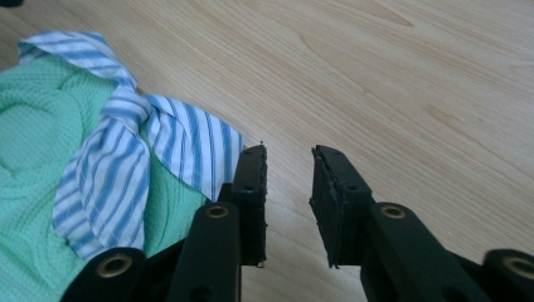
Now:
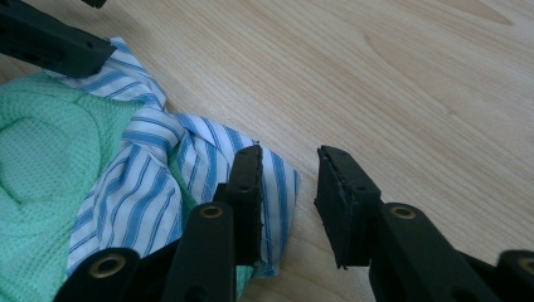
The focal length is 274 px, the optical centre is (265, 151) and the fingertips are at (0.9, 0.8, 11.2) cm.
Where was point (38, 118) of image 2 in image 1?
[28, 103]
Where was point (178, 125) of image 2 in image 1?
[147, 103]
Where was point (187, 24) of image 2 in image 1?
[157, 31]
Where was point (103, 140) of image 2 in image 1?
[85, 118]
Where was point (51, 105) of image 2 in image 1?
[39, 91]
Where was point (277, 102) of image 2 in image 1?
[230, 88]
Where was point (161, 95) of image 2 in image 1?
[134, 81]
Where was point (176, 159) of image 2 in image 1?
[145, 129]
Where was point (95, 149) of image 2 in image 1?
[77, 124]
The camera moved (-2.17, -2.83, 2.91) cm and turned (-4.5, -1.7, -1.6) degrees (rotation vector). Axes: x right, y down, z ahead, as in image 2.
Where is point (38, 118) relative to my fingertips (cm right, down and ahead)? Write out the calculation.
In image 1: (28, 103)
Lens distortion: small
With the camera's turn undone = (28, 103) rotated by (4.5, 1.7, 1.6) degrees = (40, 75)
Shift in y = 75 - 118 = -43 px
Pixels from centre = 75 - 151 = -76 px
Depth = (focal length · move down - pixels from centre · move ahead) / shift = (274 · (-2.83) - (-76) · 2.91) / (-43) = (-775.42 - (-221.16)) / (-43) = -554.26 / (-43) = 12.9 cm
Right of the camera = (x - centre x) · depth / focal length = (38 - 265) · 12.9 / 274 = -10.7 cm
Down from the camera = (y - centre y) · depth / focal length = (118 - 151) · 12.9 / 274 = -1.6 cm
From the fingertips = (right, down, depth) - fingertips = (-10.7, -1.6, 12.9) - (0.9, 0.8, 11.2) = (-11.6, -2.4, 1.7) cm
Would the fingertips close on that exact spot? no
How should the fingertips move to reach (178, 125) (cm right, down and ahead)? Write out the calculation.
In image 1: (147, 103)
Lens distortion: small
With the camera's turn undone = (147, 103) rotated by (4.5, 1.7, 1.6) degrees = (156, 78)
Shift in y = 78 - 125 = -47 px
Pixels from centre = 78 - 151 = -73 px
Depth = (focal length · move down - pixels from centre · move ahead) / shift = (274 · (-2.83) - (-73) · 2.91) / (-47) = (-775.42 - (-212.43)) / (-47) = -562.99 / (-47) = 12.0 cm
Right of the camera = (x - centre x) · depth / focal length = (178 - 265) · 12.0 / 274 = -3.8 cm
Down from the camera = (y - centre y) · depth / focal length = (125 - 151) · 12.0 / 274 = -1.1 cm
From the fingertips = (right, down, depth) - fingertips = (-3.8, -1.1, 12.0) - (0.9, 0.8, 11.2) = (-4.7, -1.9, 0.8) cm
Would the fingertips close on that exact spot? maybe
